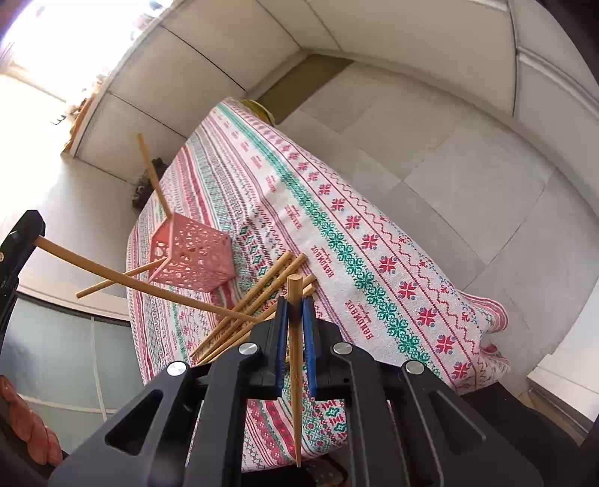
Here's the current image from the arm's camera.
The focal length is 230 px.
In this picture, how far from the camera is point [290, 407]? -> 19.9 centimeters
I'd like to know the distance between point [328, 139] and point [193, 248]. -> 62.8 centimeters
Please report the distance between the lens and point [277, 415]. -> 20.3 centimeters
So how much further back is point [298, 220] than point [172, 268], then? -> 3.6 centimeters
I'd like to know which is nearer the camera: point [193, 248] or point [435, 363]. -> point [435, 363]
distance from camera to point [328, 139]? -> 70.9 centimeters
